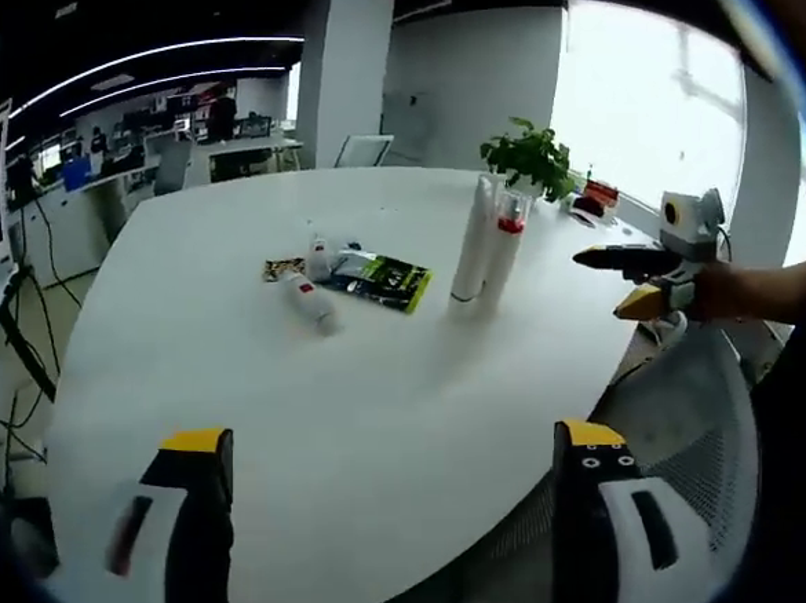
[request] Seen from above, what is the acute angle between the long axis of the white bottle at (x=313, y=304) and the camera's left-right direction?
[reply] 41 deg.
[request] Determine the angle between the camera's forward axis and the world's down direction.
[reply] 55 deg.
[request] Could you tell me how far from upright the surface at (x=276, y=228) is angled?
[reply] 90 deg.
